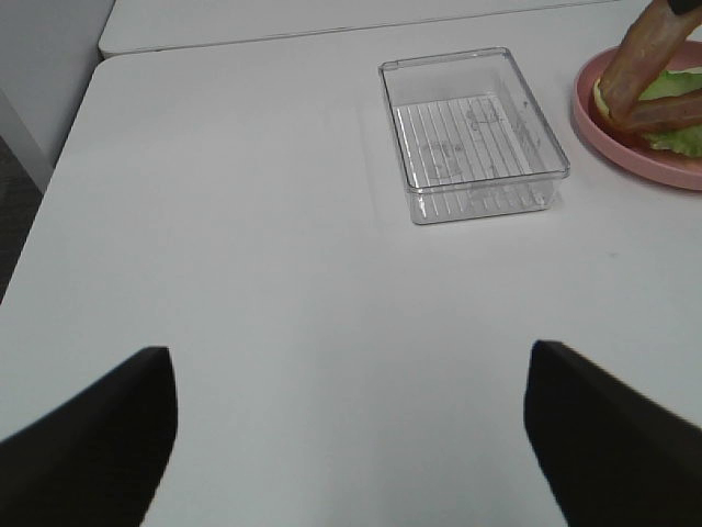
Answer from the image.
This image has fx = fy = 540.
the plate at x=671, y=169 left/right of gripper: right
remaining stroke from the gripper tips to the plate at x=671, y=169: 350 mm
